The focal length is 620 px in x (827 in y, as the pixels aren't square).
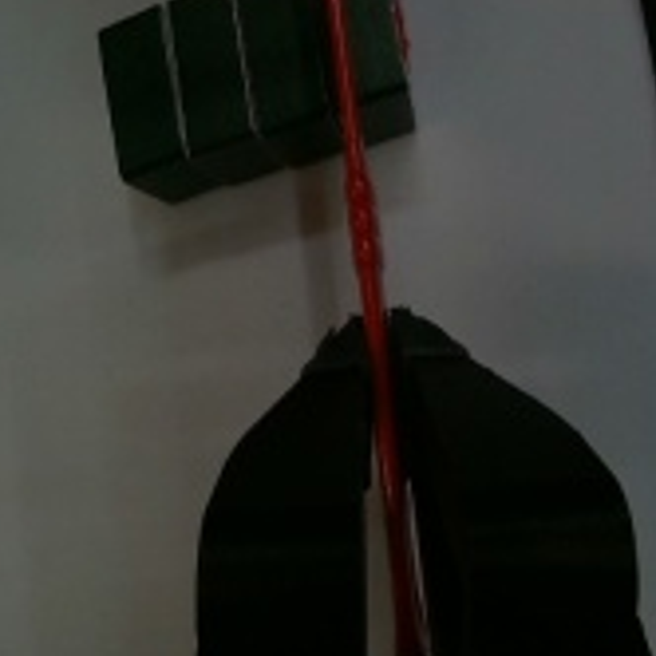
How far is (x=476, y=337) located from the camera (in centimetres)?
19.4

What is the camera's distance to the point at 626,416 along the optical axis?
186mm

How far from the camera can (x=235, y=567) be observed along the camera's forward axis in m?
0.073

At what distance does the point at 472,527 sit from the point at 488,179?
0.137 m

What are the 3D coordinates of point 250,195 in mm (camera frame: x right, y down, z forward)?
(-26, -34, 211)

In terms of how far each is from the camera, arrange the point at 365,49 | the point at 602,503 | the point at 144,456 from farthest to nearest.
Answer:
the point at 144,456
the point at 365,49
the point at 602,503

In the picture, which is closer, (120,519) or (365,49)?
(365,49)

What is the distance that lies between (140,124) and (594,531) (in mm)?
151

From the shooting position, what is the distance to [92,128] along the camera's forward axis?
227 millimetres

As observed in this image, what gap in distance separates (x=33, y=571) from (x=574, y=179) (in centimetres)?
21.0

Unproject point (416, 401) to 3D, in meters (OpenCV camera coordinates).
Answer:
(0.014, 0.009, 0.100)

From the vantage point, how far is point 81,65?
0.749 ft

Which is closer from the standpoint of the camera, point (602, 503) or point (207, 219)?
point (602, 503)

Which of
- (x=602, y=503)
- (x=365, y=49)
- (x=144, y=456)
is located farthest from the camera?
(x=144, y=456)

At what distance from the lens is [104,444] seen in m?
0.220

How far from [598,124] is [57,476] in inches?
8.03

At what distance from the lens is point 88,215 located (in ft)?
0.738

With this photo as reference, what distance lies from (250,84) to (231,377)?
0.246ft

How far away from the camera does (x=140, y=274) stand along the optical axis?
22.0cm

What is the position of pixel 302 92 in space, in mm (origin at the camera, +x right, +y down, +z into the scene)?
(-7, -50, 171)

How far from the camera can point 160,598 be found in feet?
0.704

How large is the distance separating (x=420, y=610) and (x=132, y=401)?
0.140 meters

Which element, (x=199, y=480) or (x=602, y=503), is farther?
(x=199, y=480)
